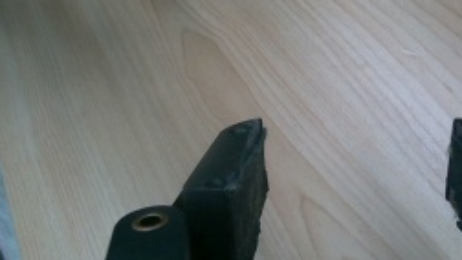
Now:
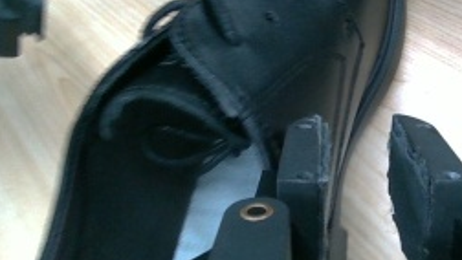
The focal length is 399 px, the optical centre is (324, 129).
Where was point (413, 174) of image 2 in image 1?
on the gripper
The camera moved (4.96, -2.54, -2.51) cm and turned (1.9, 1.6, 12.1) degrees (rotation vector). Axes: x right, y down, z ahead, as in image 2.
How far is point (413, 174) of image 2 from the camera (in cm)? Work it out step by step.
Same point in image 1: it moves with the camera, so can't triangulate
Estimated depth ~ 8.7 cm
